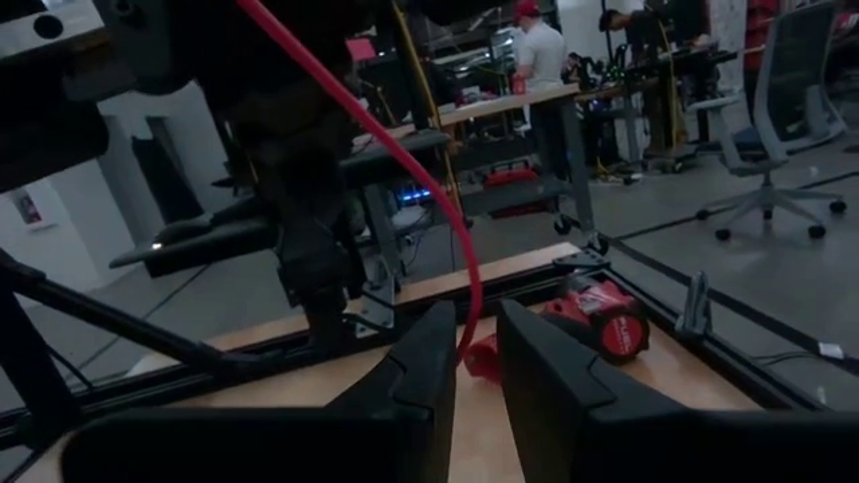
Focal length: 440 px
<question>How far must the fingertips go to be at the red-and-black power drill @ (595, 313), in cm? Just the number.</question>
<answer>32.8</answer>
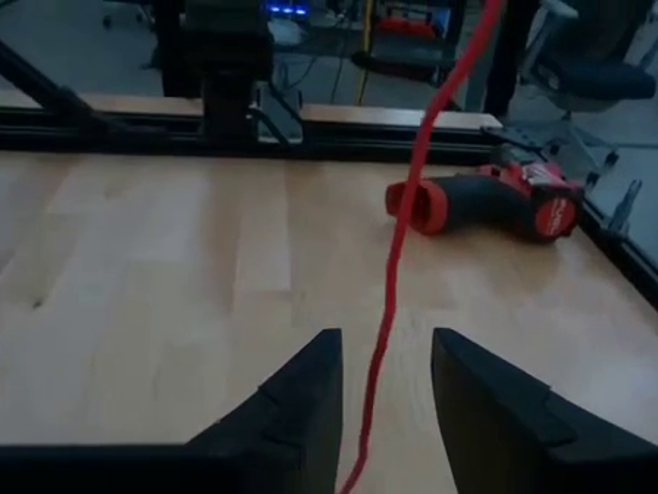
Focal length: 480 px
<question>How far must the fingertips go to be at the red power drill @ (519, 197), in cm? Just the number.</question>
<answer>36.6</answer>
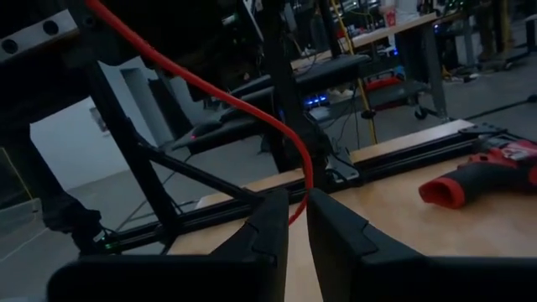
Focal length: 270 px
<question>How far must the fingertips go to be at the red-and-black power drill @ (498, 169), in cm? Just the number.</question>
<answer>43.3</answer>
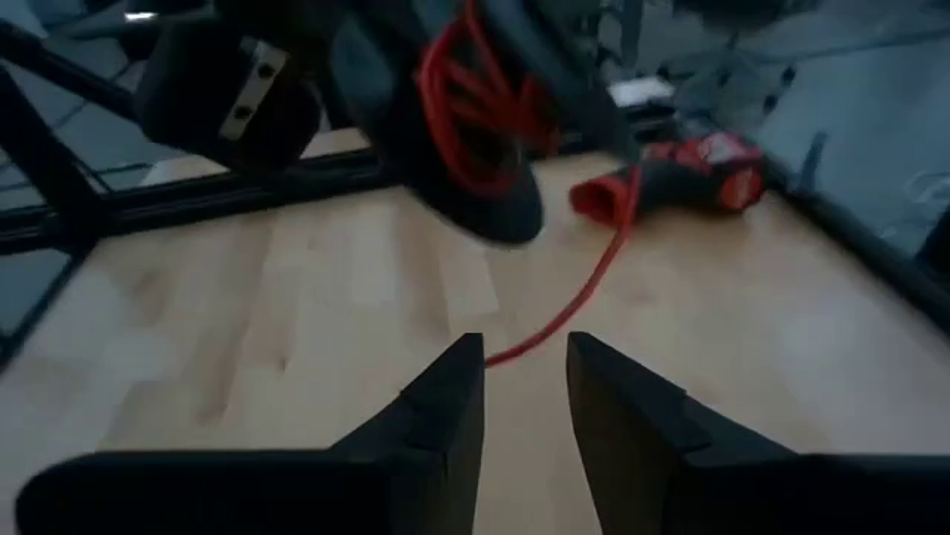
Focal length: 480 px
<question>How far must the fingertips go to be at the drill @ (701, 171), in cm? Just the number.</question>
<answer>39.9</answer>
